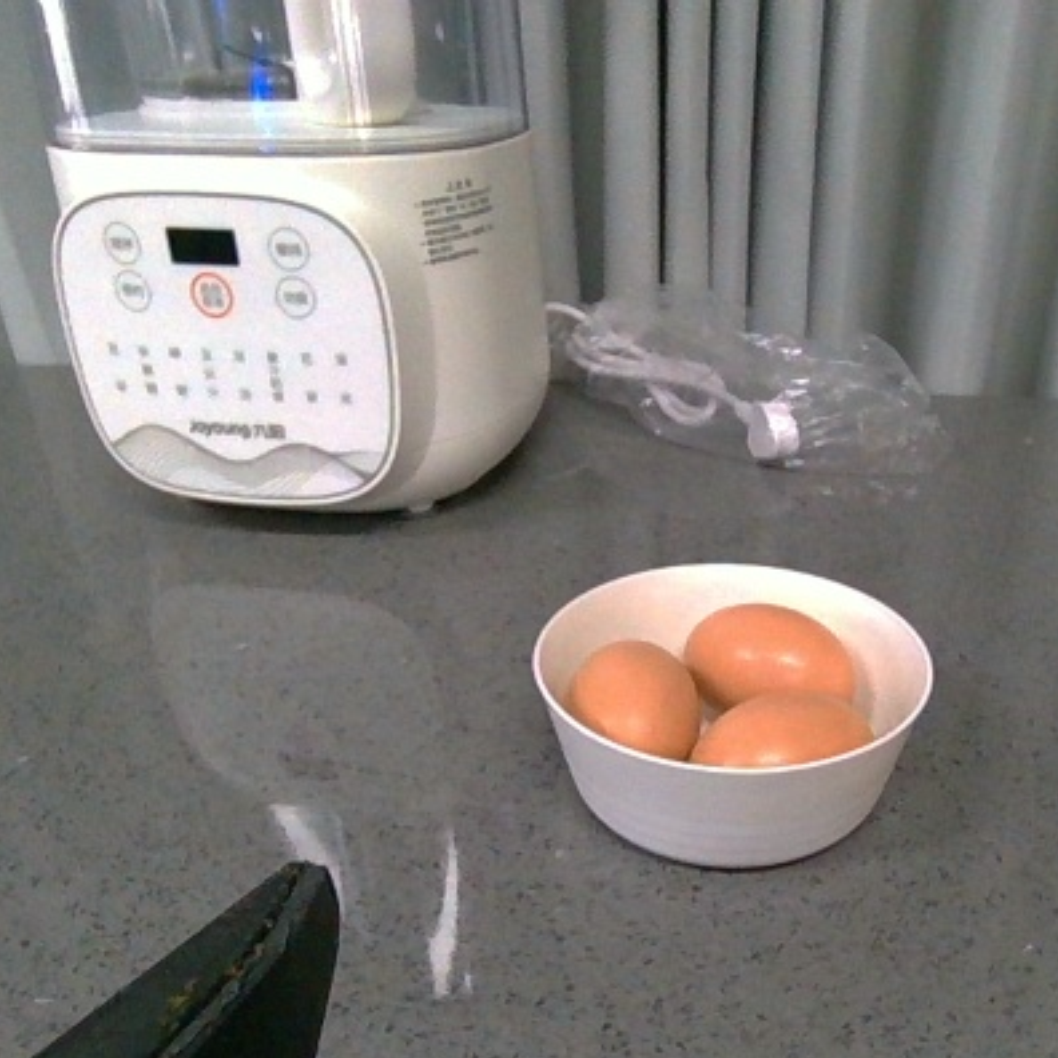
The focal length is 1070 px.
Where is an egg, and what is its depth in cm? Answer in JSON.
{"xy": [770, 653], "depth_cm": 34.2}
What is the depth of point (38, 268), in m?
0.72
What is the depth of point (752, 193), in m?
0.67
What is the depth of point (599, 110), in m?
0.65
